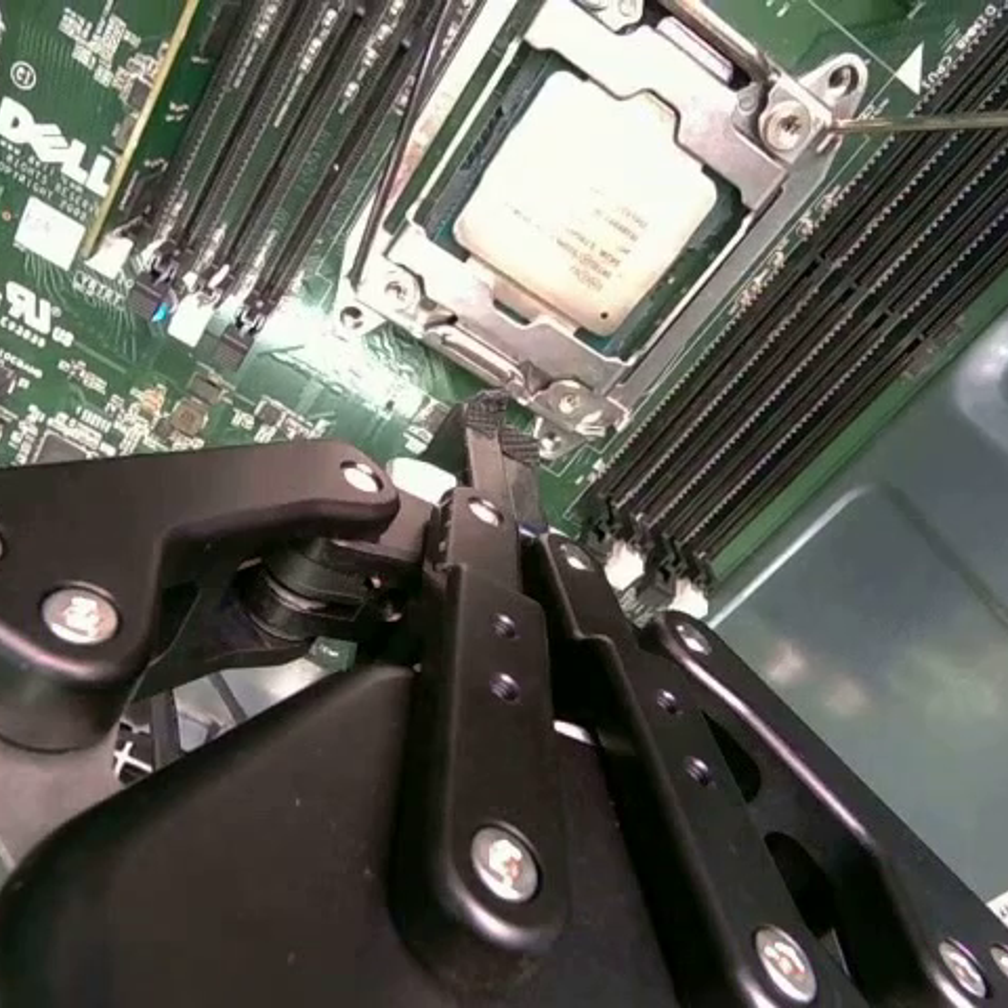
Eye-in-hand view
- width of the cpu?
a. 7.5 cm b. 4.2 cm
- b
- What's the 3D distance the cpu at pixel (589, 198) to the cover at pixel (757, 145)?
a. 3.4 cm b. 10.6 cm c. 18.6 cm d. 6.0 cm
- a
